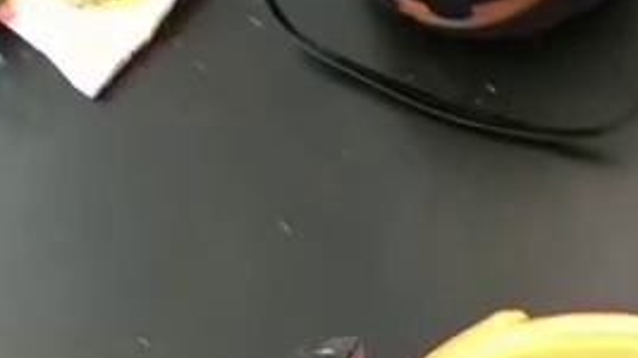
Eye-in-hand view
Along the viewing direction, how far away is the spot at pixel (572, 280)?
approx. 30.2 cm
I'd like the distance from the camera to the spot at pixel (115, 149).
approx. 38.7 cm
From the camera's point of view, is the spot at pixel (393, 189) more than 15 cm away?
yes
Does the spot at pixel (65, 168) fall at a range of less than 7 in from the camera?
no
